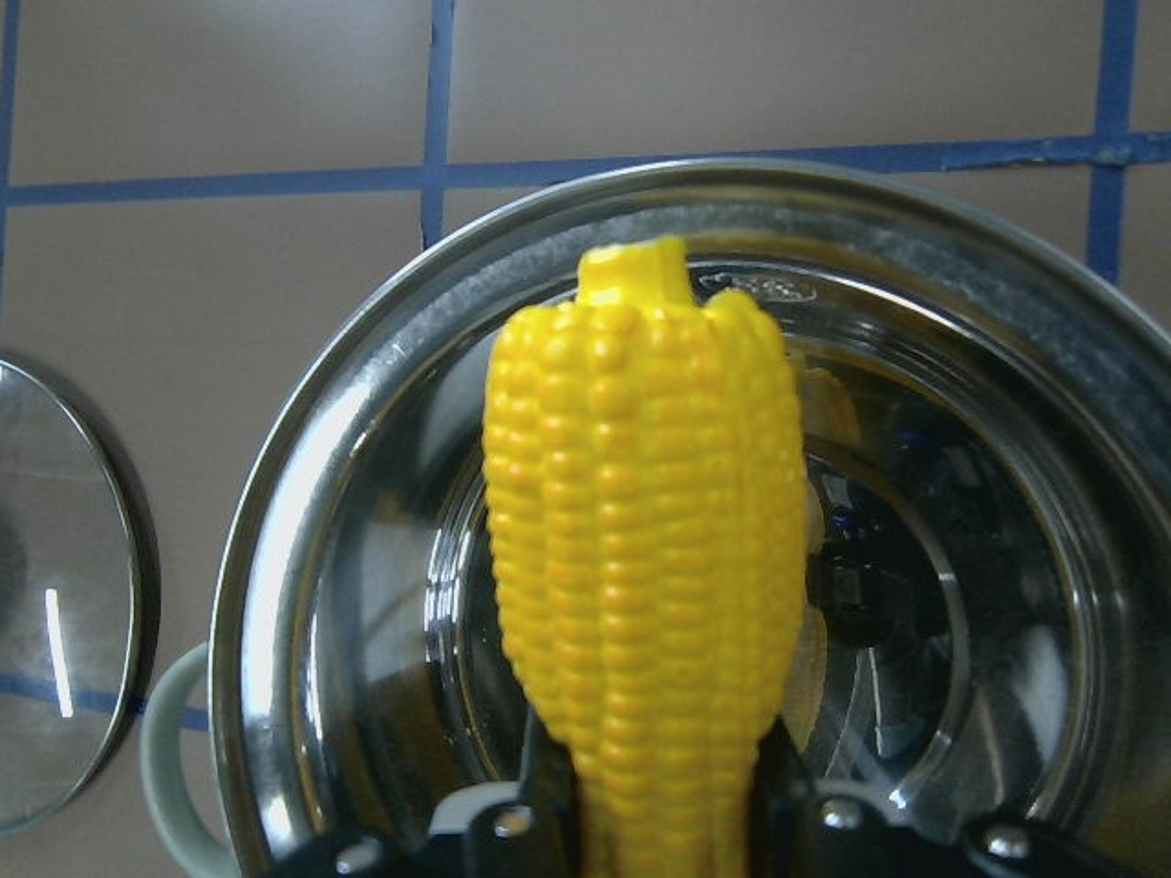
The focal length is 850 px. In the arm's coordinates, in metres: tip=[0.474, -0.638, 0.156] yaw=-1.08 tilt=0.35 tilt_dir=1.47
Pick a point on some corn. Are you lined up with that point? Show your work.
Corn: at (644, 465)
Going straight down, the gripper lands at: (652, 747)
Offset right in the image: about 0.011 m
Offset up in the image: about 0.051 m
Image right, in the arm's axes = (cos(yaw), sin(yaw)) = (cos(-1.08), sin(-1.08)) = (0.471, -0.882)
Image up, in the arm's axes = (-sin(yaw), cos(yaw)) = (0.882, 0.471)
Move = offset right * image right + offset up * image up = 0.011 * (0.471, -0.882) + 0.051 * (0.882, 0.471) = (0.050, 0.014) m
Goal = tip + move = (0.474, -0.638) + (0.050, 0.014) = (0.524, -0.624) m
Distance to move = sqrt(0.050^2 + 0.014^2) = 0.052 m
Lined up (within 0.02 m)? 0.052 >= 0.02, so no
